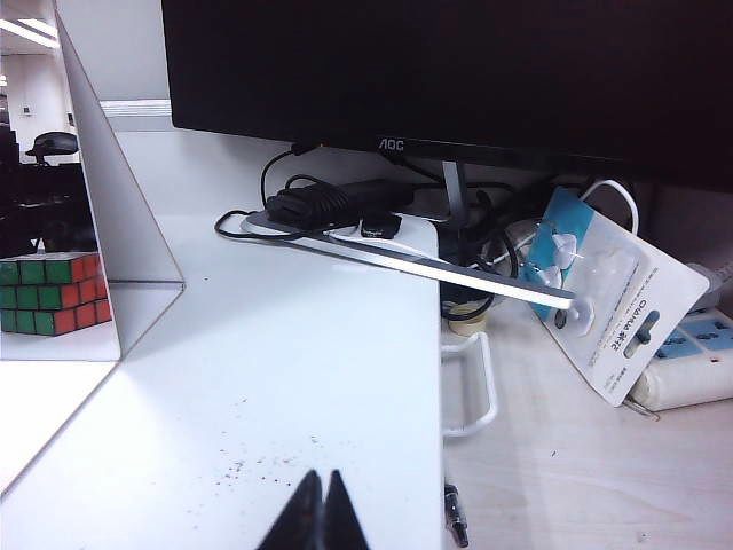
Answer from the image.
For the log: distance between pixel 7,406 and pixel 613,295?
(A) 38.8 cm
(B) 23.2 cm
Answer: (A) 38.8 cm
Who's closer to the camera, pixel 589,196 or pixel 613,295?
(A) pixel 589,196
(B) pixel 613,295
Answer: (B) pixel 613,295
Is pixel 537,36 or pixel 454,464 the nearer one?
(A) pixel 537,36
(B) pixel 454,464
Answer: (B) pixel 454,464
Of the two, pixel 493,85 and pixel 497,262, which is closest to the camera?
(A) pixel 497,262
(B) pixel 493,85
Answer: (B) pixel 493,85
